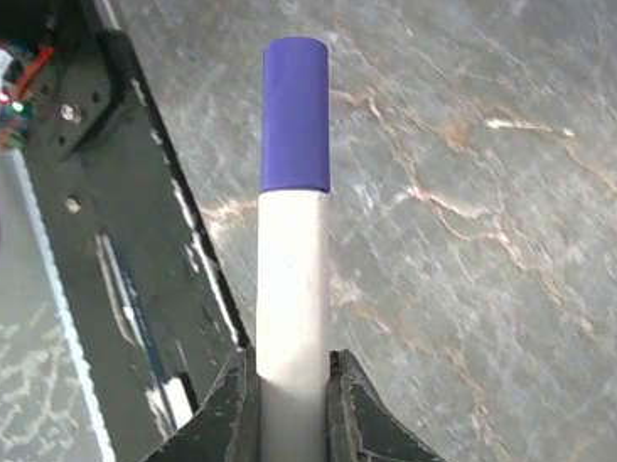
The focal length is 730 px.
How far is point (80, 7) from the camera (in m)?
0.42
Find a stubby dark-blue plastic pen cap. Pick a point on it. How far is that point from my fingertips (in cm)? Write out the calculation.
Where the fingertips would meet: at (298, 366), depth ≈ 15.0 cm
Stubby dark-blue plastic pen cap: at (297, 54), depth ≈ 13.7 cm
Forward = object depth - fingertip depth = 13.7 - 15.0 = -1.3 cm
Right of the fingertips ≈ 0.0 cm
Down from the fingertips ≈ -6.0 cm
Total distance = sqrt(forward^2 + right^2 + down^2) = sqrt((-1.3)^2 + 0.0^2 + (-6.0)^2) = 6.1 cm
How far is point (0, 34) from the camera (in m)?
0.41
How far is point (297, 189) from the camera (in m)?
0.13
